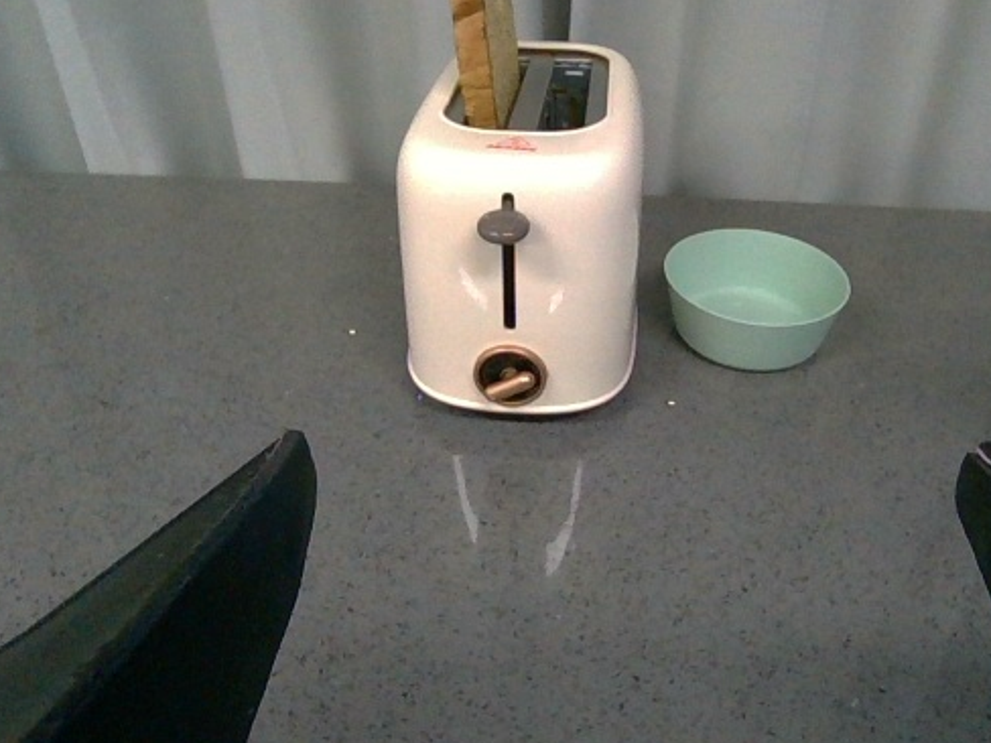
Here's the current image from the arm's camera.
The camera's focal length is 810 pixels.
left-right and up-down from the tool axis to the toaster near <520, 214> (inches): 1.0 left, 3.4 down
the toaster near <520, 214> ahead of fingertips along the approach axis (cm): 26.9
